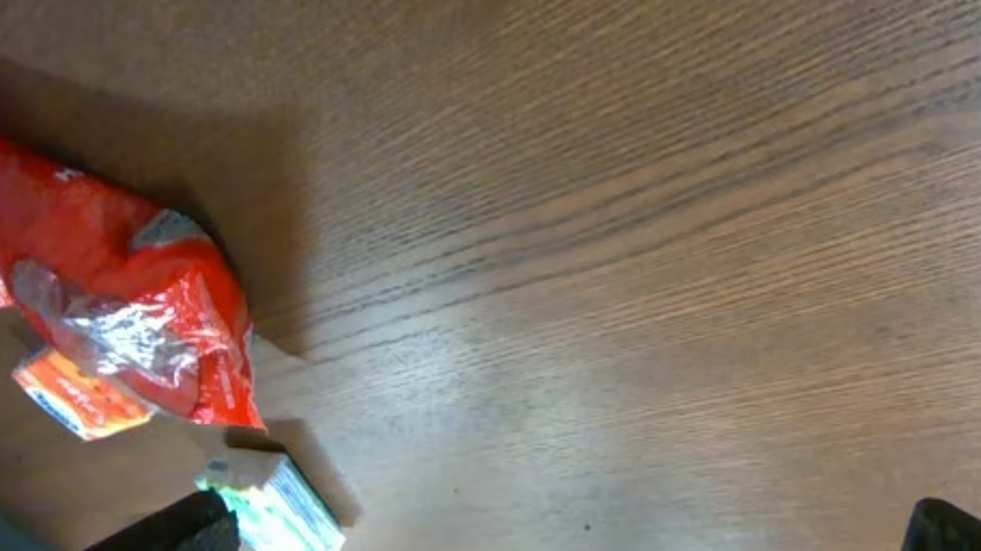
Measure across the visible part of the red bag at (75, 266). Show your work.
True span: about 6.4 cm
Edges: (43, 335), (114, 186)
Span in the image = sqrt((114 - 43)^2 + (335 - 186)^2) = 165 px
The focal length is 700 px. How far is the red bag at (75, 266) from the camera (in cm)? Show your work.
Distance = focal length * true span / span in the image = 700 * 6.4 / 165 = 27.2 cm
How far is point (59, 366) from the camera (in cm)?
33.7
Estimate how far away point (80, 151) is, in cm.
27.7
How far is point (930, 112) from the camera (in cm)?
17.6
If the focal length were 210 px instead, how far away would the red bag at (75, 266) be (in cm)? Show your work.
Distance = focal length * true span / span in the image = 210 * 6.4 / 165 = 8.1 cm
